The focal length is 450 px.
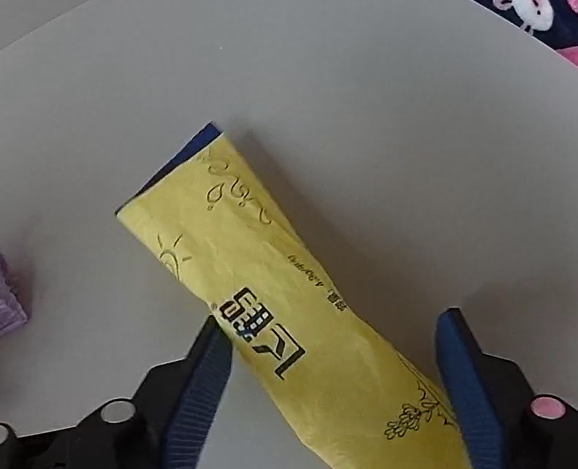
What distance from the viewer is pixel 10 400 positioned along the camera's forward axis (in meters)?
0.126

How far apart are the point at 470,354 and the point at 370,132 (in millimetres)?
101

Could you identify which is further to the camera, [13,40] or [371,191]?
[13,40]

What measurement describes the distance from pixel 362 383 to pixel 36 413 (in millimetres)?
106

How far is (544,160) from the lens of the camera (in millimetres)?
152

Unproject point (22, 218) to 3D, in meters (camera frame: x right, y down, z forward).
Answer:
(-0.112, -0.005, 0.165)

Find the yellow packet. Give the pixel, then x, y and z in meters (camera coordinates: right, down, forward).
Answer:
(305,326), at (0.004, 0.023, 0.112)

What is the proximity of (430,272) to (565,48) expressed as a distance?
0.840 ft

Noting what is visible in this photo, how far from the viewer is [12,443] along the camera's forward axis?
67mm

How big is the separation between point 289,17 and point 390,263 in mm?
147

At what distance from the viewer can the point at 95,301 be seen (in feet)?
0.467

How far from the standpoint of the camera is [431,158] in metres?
0.157

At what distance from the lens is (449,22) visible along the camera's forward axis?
20.2 centimetres

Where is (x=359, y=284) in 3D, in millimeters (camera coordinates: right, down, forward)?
(21, 15, 135)

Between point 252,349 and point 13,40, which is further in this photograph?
point 13,40

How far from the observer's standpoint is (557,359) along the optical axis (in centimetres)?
11.4

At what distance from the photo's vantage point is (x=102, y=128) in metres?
0.186

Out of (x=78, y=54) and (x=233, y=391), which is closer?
(x=233, y=391)
